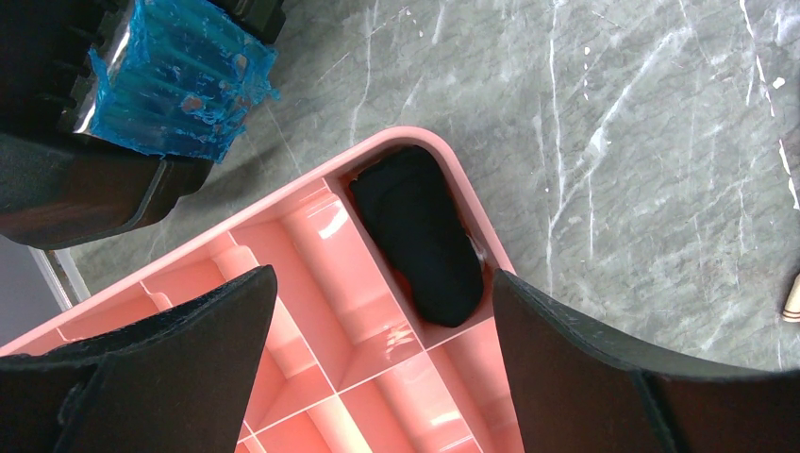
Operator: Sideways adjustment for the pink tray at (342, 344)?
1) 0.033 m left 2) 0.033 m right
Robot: 1
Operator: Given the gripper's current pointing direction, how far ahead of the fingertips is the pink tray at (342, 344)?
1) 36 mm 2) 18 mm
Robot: 1
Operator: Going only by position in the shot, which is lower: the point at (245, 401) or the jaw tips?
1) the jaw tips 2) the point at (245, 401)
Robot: 2
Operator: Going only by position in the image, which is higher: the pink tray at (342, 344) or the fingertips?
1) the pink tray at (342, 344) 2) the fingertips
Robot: 2
